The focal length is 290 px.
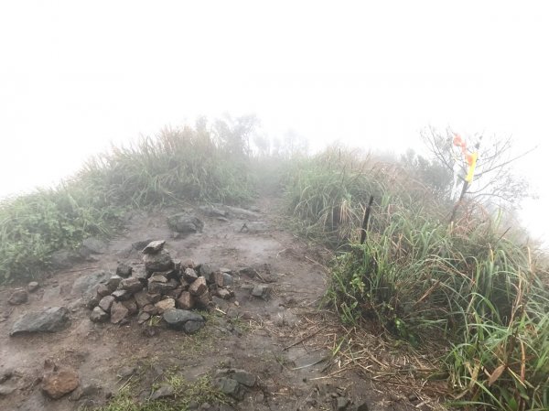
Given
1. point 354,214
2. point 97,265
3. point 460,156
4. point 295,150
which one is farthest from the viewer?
point 295,150

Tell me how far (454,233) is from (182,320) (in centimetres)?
256

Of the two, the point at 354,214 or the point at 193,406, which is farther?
the point at 354,214

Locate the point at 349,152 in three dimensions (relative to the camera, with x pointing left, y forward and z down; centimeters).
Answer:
(-181, 692, -127)

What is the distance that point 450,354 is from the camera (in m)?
1.80

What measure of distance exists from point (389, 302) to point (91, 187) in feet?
15.2

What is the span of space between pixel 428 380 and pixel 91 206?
4412 millimetres

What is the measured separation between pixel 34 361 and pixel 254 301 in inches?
63.6

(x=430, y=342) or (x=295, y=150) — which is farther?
(x=295, y=150)

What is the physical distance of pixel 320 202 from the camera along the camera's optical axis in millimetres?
4742

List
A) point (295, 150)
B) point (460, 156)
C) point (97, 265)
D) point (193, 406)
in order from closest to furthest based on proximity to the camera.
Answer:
point (193, 406), point (97, 265), point (460, 156), point (295, 150)

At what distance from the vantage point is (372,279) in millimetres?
2396

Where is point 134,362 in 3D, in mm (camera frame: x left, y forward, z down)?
(880, 1814, 987)

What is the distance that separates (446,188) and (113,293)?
20.8 feet

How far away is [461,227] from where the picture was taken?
9.23 ft

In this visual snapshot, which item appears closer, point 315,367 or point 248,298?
point 315,367

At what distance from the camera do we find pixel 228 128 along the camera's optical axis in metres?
9.19

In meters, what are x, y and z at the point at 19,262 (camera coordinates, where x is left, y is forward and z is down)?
(2.63, 2.99, 0.59)

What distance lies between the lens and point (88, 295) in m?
2.59

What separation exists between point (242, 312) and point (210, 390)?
0.88m

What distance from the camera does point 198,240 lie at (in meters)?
4.04

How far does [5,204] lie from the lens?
3.79m

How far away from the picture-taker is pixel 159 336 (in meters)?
2.05
